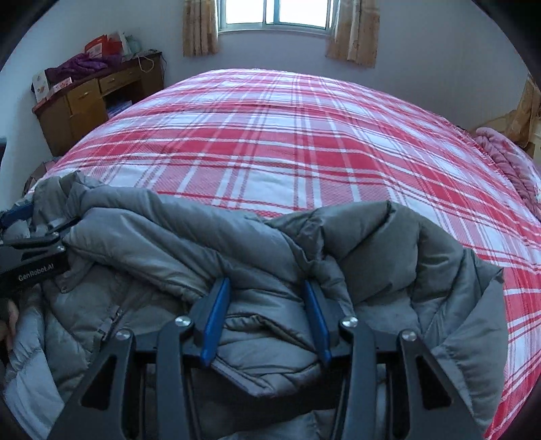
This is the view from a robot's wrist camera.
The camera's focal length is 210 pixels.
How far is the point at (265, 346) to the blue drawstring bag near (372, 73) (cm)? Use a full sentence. I can't find the blue drawstring bag in this picture.
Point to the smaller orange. I can't see the smaller orange here.
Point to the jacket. (210, 250)
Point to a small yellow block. No small yellow block in view, so I can't say.
